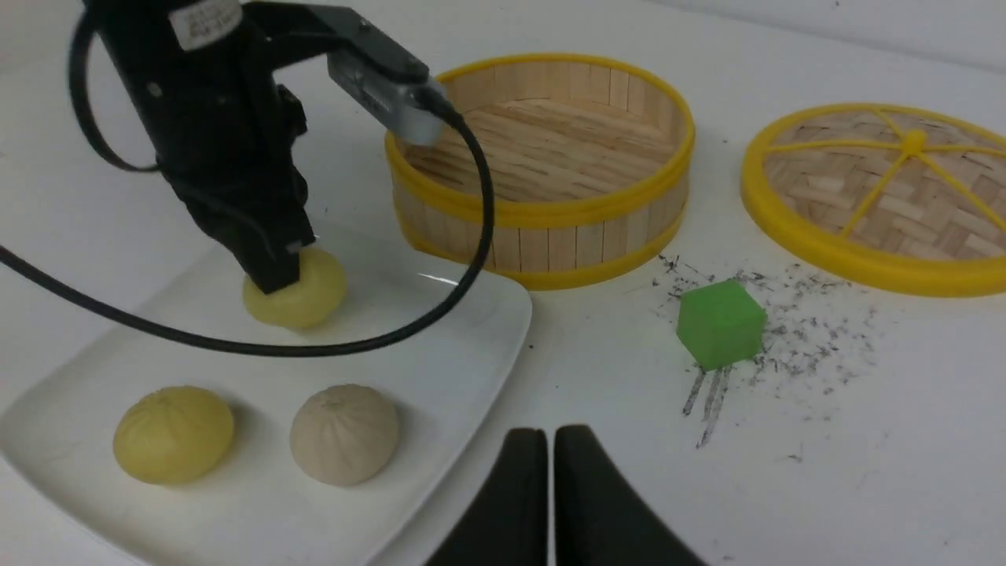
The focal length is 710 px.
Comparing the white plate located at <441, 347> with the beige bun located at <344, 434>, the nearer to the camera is the beige bun.
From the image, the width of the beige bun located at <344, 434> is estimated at 2.2 inches.
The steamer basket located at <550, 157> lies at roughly 21.7 inches from the camera.
